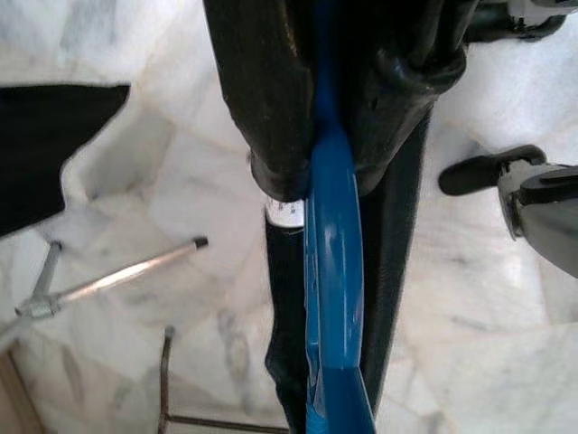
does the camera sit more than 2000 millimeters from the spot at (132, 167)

No

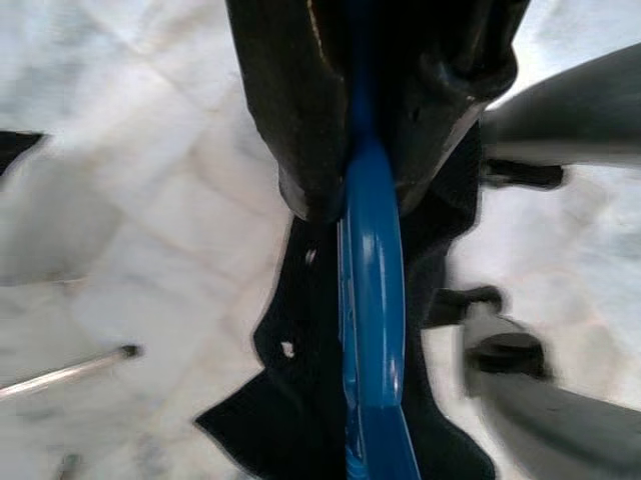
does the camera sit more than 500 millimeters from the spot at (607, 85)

No

